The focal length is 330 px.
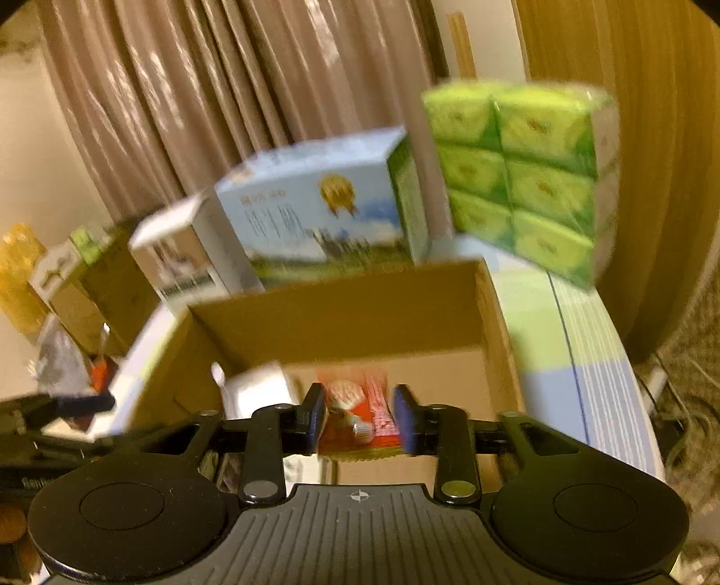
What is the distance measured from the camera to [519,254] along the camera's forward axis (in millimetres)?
454

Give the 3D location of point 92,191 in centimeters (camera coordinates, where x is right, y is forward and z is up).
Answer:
(-152.7, 139.0, 68.4)

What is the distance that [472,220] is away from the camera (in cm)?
50.2

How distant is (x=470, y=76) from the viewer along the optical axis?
0.621m

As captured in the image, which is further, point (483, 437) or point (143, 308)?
point (143, 308)

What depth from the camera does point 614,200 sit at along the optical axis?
1.062 ft

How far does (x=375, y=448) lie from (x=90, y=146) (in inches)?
80.84

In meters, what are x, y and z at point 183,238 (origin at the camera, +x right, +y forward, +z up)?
(-0.266, 0.454, 0.109)

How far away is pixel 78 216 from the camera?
138.5 centimetres

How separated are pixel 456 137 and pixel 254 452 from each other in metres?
0.466

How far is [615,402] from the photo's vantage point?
26.7 cm

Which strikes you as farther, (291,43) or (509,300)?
(291,43)

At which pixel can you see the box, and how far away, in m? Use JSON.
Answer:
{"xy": [342, 315], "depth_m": 0.354}

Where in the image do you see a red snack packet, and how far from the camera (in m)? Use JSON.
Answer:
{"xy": [360, 405], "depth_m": 0.130}

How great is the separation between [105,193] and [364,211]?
1805 mm

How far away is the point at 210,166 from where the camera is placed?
132.5 cm

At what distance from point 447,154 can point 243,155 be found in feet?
3.452

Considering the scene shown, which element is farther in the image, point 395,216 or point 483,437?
point 395,216

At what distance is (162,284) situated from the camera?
1.650ft
